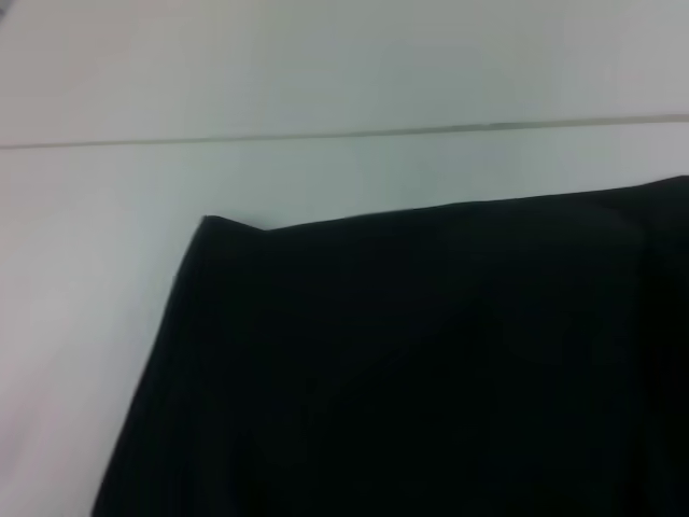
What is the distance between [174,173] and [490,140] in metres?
0.221

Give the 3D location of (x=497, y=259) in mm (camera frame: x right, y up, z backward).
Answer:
(67, 1, -296)

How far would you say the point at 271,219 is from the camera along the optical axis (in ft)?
1.278

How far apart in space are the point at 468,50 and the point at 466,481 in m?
0.245

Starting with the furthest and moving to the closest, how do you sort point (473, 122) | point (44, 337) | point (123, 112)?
point (123, 112) → point (44, 337) → point (473, 122)

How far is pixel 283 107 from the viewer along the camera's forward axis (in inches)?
17.04

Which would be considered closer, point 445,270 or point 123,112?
point 445,270

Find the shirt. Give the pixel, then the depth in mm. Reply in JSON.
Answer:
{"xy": [431, 366], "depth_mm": 289}

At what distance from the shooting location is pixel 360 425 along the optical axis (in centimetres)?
29.0

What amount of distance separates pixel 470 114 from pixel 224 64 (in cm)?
21.3

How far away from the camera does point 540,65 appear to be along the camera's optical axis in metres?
0.355

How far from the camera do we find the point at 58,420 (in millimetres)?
387

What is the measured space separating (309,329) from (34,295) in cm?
23.8

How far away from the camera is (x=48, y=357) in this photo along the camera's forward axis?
0.418 metres

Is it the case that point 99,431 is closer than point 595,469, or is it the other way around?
point 595,469

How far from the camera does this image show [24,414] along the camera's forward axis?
40.2cm

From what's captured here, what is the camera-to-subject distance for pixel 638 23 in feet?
1.113

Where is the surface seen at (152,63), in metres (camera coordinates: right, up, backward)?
(-0.160, 0.159, -0.529)
